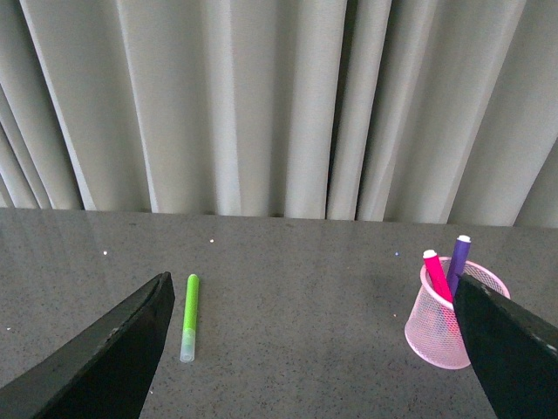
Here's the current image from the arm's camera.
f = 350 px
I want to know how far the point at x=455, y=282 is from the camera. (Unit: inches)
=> 14.7 inches
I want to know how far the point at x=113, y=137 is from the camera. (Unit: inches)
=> 23.9 inches
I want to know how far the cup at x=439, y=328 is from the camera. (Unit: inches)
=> 14.7 inches
